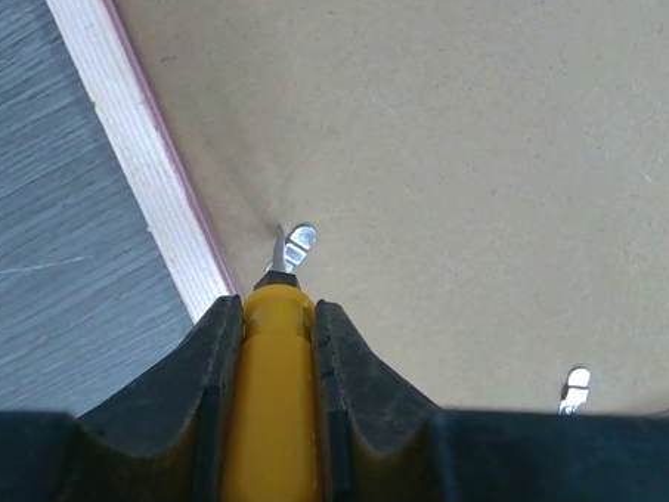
(1) Please report the distance between the lens and the spot at column 392, row 239. Round it. Tell me briefly.
Solution: It's 9 inches away.
(2) What's the depth to the spot at column 19, row 248? Round it. Tell me briefly.
Solution: It's 8 inches away.
(3) Estimate the distance from the camera to the spot at column 248, row 276. Round it. Tell me briefly.
Solution: 9 inches from the camera.
(4) How much distance lies between the spot at column 19, row 248 and the spot at column 248, row 276, point to point? Round it. Tell me briefly.
Solution: About 3 inches.
(5) Quick one: how much further out is the spot at column 40, row 250 than the spot at column 270, row 331? Round it. Tell me briefly.
Solution: Just about 4 inches.
(6) Looking at this photo, what's the depth of the spot at column 225, row 489? Round it. Tell me briefly.
Solution: It's about 3 inches away.
(7) Quick check: how far is the spot at column 225, row 489 from the spot at column 234, row 170? Round it. Tell me briefly.
Solution: I get 5 inches.
(8) In three-dimensional space, how far apart are the spot at column 270, row 331 and the spot at column 392, row 239? Round it. Tell me briefly.
Solution: It comes to 4 inches.
